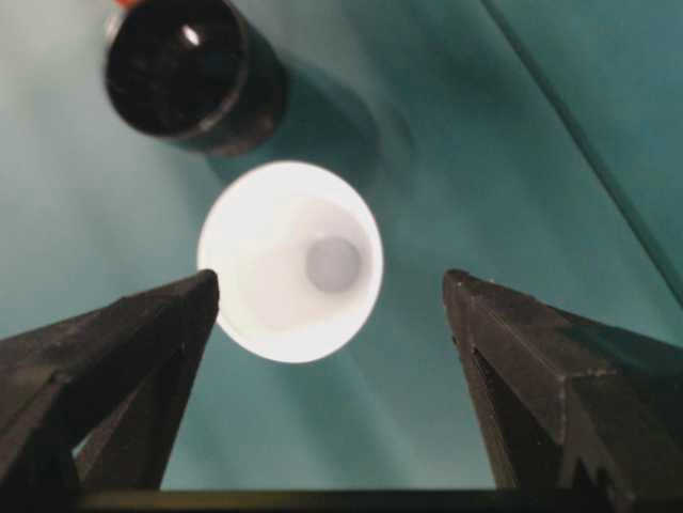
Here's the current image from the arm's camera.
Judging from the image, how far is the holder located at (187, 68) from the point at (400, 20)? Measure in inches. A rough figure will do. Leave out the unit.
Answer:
5
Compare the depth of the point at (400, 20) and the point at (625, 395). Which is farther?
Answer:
point at (400, 20)
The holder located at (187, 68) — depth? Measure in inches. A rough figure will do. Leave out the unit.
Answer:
14
